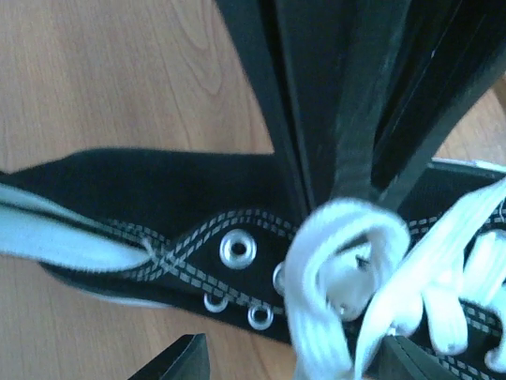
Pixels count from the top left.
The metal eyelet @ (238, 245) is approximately 1 cm in width.
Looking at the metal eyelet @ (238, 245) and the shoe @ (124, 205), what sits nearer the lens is the metal eyelet.
